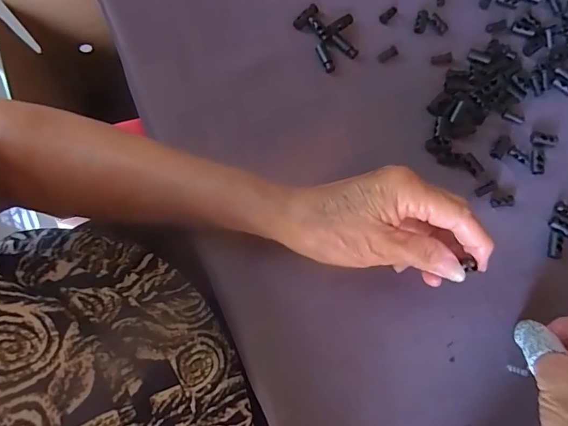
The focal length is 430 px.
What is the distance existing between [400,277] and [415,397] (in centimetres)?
8.3

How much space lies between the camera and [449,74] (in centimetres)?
34.9

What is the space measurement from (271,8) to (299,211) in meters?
1.07

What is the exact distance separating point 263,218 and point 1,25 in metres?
0.67

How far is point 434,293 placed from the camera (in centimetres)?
31.2

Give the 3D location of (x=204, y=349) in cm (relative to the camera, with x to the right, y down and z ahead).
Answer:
(-5.9, 10.2, 32.3)

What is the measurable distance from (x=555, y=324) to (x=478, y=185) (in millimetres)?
110

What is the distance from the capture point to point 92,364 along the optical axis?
257 mm

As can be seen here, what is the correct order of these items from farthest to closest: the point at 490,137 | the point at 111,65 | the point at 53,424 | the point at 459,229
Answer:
the point at 111,65, the point at 490,137, the point at 459,229, the point at 53,424

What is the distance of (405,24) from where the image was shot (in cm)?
36.5

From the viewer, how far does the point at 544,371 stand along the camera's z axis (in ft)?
0.82

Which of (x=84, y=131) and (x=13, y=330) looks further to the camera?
(x=84, y=131)

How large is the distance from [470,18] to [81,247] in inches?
14.93

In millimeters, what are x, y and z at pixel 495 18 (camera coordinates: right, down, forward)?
(180, -165, 362)

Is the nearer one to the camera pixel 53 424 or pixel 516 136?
pixel 53 424

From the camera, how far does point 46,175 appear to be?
288 millimetres

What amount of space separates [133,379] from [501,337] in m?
0.25

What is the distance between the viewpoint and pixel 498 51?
349 mm

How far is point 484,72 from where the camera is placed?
0.35 meters

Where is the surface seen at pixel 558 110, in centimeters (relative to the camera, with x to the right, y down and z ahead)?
(22.0, -8.2, 33.9)

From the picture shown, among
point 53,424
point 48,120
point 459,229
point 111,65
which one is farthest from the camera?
point 111,65

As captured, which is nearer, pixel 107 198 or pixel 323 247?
pixel 323 247

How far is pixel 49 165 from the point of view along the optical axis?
0.28 m
